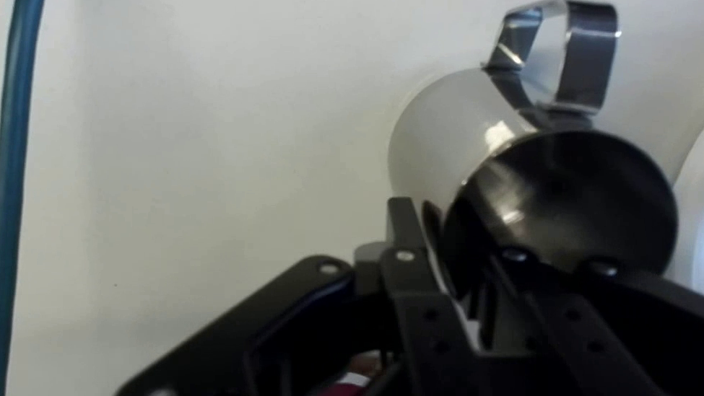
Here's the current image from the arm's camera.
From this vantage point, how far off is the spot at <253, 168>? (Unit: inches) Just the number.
9.3

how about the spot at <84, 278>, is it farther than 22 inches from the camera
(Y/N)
N.

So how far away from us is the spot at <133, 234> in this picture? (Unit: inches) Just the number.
9.6

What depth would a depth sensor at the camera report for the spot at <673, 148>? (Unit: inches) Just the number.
9.3

